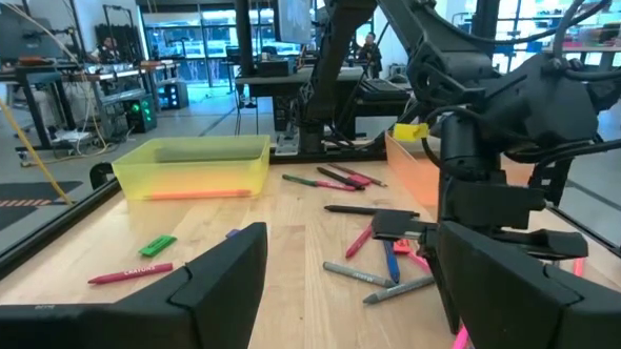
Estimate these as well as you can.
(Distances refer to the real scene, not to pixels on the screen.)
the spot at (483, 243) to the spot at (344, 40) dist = 54 centimetres
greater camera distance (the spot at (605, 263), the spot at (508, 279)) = The spot at (605, 263)
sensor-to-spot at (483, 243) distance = 9 centimetres
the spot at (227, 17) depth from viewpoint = 487 centimetres
